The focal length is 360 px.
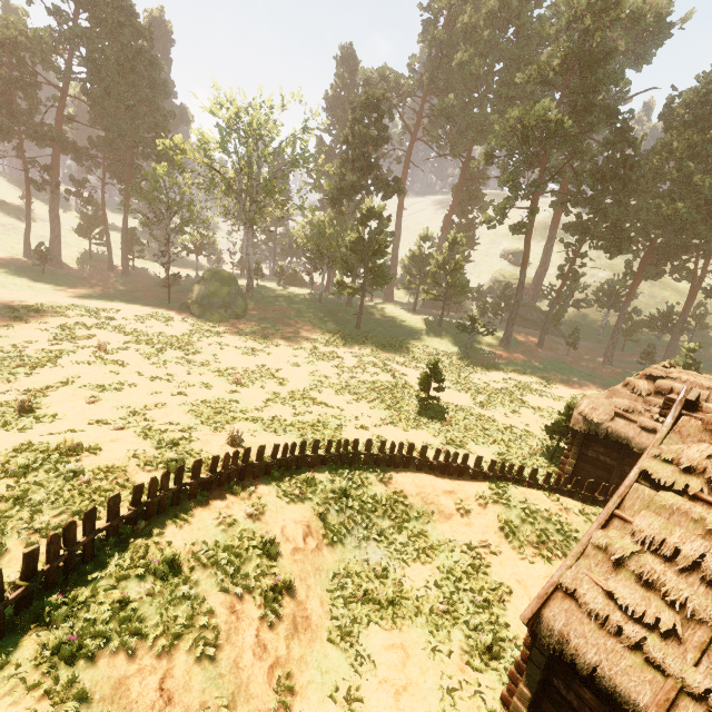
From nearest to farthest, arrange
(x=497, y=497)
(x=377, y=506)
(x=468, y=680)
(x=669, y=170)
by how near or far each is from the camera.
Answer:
(x=468, y=680) → (x=377, y=506) → (x=497, y=497) → (x=669, y=170)

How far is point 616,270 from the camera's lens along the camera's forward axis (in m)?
70.1

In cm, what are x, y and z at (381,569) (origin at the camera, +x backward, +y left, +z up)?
(-1184, -83, -709)

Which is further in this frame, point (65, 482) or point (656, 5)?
point (656, 5)

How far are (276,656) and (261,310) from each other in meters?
37.0

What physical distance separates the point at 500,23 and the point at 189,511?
61915 millimetres

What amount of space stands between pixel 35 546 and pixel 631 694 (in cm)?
1079

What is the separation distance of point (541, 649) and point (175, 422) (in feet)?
48.6

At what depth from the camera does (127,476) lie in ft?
34.9

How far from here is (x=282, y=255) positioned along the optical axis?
73875 millimetres

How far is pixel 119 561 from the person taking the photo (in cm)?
812

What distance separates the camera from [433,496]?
15031 mm

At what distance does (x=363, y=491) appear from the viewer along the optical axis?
14.5 meters

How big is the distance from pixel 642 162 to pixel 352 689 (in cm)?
4794

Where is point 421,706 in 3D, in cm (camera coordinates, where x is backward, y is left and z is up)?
(-833, -152, -821)

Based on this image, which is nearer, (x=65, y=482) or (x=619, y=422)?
(x=65, y=482)

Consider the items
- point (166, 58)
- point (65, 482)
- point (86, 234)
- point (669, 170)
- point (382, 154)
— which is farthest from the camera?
point (166, 58)

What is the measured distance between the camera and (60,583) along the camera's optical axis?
736cm

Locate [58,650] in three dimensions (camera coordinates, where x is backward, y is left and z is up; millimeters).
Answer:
(-6246, 5221, -5163)

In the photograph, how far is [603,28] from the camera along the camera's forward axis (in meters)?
32.3

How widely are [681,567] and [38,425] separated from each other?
20102 mm

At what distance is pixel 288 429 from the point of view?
17141mm

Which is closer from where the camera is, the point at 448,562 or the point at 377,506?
the point at 448,562
